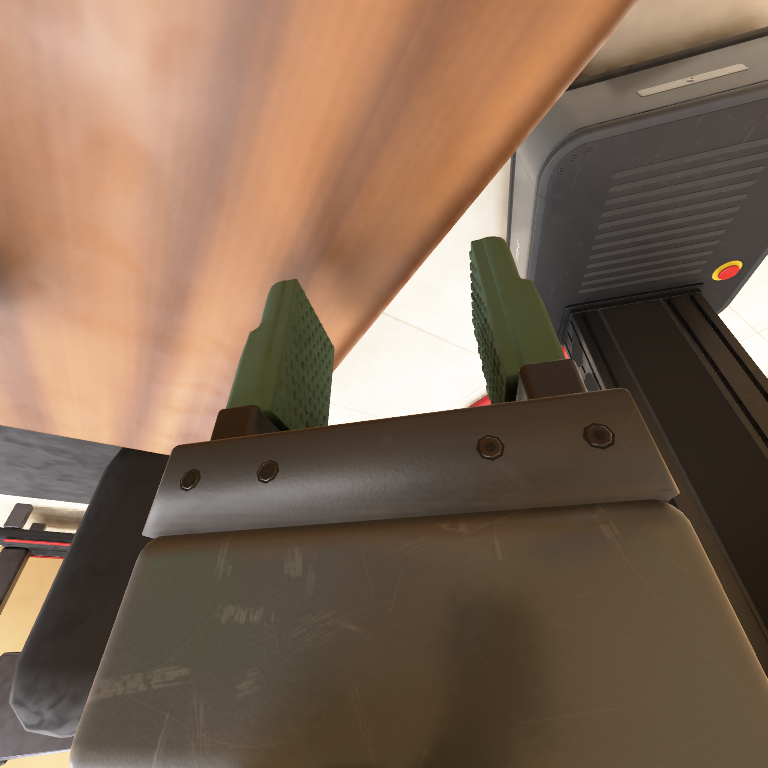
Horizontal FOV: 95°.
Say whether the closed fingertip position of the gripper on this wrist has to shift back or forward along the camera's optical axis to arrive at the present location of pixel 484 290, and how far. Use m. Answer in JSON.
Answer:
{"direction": "back", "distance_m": 0.034}

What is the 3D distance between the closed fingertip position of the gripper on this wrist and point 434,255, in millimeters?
906

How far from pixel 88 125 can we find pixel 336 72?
7.1cm

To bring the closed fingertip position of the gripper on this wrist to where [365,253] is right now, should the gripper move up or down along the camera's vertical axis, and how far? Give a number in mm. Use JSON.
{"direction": "up", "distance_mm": 20}

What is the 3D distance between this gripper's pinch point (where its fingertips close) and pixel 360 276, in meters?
0.023

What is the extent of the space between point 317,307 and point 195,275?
0.162 ft

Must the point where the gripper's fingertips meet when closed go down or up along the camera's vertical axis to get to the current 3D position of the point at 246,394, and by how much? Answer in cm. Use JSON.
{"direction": "down", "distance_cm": 3.2}

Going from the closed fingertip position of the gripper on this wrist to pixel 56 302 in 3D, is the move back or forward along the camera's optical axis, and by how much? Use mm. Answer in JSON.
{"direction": "forward", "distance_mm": 23}

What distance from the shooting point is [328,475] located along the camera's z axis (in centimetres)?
6.6

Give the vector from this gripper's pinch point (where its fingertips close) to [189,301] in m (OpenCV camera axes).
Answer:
(-0.087, -0.006, 0.023)

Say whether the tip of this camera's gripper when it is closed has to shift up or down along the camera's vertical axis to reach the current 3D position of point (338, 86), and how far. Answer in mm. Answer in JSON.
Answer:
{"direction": "up", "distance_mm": 48}

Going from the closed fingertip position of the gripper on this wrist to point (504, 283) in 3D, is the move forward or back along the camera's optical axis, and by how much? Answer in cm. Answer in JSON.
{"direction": "back", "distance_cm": 3.5}

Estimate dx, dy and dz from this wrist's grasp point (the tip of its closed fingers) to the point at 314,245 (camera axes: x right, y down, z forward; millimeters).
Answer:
(-29, -22, 2)

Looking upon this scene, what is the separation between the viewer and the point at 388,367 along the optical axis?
1.377 meters

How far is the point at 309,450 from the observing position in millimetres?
70

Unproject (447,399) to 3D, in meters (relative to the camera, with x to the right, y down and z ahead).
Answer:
(0.286, 0.070, 1.578)

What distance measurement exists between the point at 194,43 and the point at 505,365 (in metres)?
0.107

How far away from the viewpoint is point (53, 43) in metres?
0.084

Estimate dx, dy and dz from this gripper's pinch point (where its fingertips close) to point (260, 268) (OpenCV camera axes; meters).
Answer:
(-0.051, -0.016, 0.010)

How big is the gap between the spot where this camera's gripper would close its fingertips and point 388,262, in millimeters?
19
